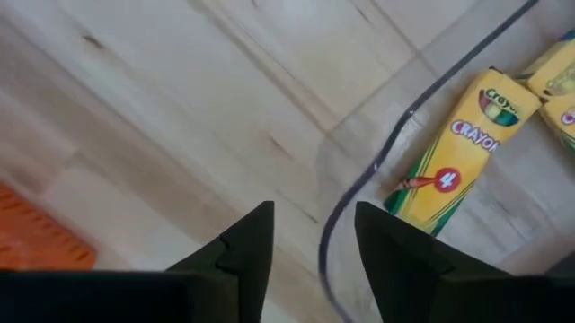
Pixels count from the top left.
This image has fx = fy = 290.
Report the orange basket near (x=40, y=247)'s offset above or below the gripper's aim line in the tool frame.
Down by 4.5cm
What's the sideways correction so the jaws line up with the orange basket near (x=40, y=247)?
Left by 15.0cm
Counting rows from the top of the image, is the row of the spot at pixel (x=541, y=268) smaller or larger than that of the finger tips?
Larger
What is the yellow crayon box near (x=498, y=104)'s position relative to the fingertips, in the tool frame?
Right by 10.5cm; up by 3.0cm; forward by 6.5cm
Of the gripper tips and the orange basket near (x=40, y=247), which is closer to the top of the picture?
The gripper tips
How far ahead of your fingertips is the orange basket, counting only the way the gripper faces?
Around 3.9cm
